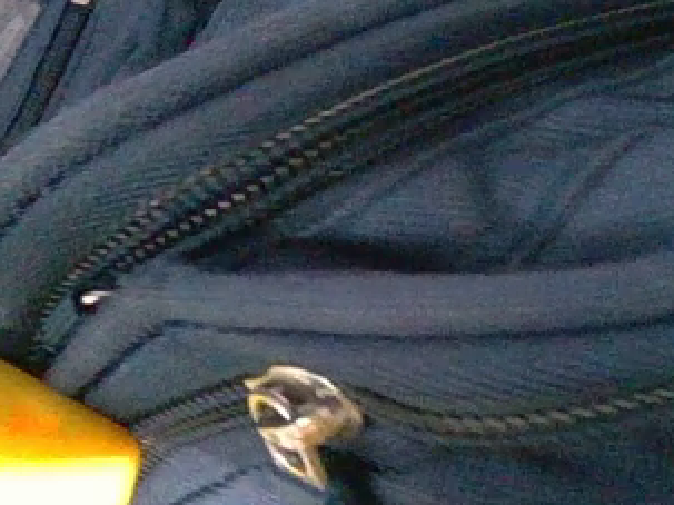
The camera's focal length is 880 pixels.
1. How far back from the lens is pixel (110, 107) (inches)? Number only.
3.4
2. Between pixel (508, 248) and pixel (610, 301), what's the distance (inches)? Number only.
0.6
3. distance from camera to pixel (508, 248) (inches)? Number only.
3.5
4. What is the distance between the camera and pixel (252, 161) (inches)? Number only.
3.4
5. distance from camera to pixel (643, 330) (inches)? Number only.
3.1
